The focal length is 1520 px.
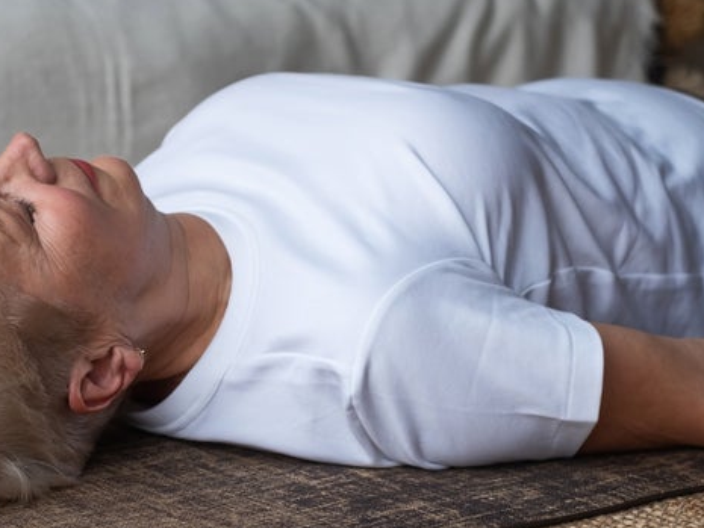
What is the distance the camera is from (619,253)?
4.98 feet

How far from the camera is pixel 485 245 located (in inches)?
54.2

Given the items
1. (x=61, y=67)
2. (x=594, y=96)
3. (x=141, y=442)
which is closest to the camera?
(x=141, y=442)

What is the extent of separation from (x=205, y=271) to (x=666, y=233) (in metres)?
0.49

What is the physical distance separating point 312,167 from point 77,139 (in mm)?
822

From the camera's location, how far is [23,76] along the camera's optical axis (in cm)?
211

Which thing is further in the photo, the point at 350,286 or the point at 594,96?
the point at 594,96

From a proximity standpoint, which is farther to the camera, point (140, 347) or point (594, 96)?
point (594, 96)

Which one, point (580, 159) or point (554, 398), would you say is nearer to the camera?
point (554, 398)

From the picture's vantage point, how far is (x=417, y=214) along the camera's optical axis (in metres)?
1.37

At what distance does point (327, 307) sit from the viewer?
1.26m

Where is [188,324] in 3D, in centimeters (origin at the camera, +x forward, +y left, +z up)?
(134, 14, -5)

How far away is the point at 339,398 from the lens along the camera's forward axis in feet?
4.19

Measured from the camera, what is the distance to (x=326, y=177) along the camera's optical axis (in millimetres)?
1420

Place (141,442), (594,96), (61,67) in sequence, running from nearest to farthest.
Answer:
(141,442), (594,96), (61,67)

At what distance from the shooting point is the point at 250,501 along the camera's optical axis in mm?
1277

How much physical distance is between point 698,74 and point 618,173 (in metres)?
1.60

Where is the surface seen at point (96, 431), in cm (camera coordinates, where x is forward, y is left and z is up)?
(135, 23, -15)

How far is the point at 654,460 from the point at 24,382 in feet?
1.89

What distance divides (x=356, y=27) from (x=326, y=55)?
0.09m

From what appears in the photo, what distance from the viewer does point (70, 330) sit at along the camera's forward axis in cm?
124

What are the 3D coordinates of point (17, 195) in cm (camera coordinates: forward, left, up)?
(124, 28, 6)

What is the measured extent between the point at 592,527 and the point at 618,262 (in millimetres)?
350
